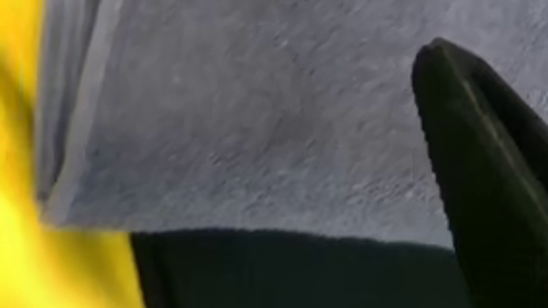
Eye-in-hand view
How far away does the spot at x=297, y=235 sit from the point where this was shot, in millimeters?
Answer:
224mm.
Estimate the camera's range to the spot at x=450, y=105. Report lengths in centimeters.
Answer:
12.2cm.
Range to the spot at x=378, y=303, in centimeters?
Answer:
24.0cm.
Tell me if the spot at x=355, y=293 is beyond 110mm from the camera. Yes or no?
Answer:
Yes.
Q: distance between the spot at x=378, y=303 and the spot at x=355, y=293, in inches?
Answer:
0.4in.
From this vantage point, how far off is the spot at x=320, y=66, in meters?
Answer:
0.193m.
